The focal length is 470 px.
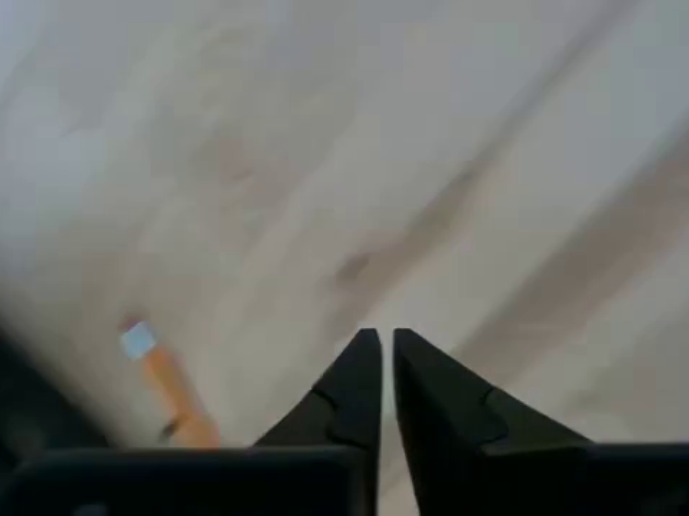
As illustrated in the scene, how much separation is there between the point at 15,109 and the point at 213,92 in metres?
0.108

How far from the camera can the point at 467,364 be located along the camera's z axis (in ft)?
0.649

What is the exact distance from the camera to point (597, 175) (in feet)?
0.577

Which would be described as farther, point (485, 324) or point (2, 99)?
point (2, 99)

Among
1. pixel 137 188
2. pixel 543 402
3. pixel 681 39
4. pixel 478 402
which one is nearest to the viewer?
pixel 478 402

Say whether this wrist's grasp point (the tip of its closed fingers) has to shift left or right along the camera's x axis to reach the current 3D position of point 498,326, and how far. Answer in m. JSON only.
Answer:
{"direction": "right", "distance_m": 0.055}

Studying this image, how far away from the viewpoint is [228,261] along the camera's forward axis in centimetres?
21.4

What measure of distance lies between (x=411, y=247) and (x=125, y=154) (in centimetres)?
14.0

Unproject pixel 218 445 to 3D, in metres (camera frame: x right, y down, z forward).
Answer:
(-0.063, 0.094, 0.230)

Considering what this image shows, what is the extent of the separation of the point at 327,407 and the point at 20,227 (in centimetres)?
23.9

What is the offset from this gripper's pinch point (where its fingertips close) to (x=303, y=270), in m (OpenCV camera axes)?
(-0.027, -0.015, 0.097)

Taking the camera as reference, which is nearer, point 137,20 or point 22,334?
point 137,20

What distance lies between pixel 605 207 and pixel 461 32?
0.086 metres

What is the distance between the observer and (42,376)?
244mm

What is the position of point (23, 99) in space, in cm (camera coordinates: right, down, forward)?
(-15.7, -7.8, 22.4)

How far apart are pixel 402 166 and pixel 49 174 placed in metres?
0.174

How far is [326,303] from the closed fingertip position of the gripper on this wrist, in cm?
9.9

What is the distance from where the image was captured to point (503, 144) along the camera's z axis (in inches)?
7.14

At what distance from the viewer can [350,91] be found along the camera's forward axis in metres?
0.191

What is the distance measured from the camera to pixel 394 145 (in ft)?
0.624

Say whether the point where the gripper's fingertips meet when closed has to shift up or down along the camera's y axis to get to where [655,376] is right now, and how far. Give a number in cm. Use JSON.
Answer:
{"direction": "down", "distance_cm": 2.6}

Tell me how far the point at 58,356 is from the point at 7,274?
51mm

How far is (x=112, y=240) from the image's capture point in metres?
0.226

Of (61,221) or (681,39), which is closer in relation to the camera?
(681,39)

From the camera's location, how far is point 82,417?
0.797ft

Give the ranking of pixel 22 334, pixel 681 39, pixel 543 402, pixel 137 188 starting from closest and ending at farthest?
pixel 681 39, pixel 543 402, pixel 137 188, pixel 22 334

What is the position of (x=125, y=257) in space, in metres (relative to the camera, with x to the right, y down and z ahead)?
(-0.107, 0.000, 0.226)
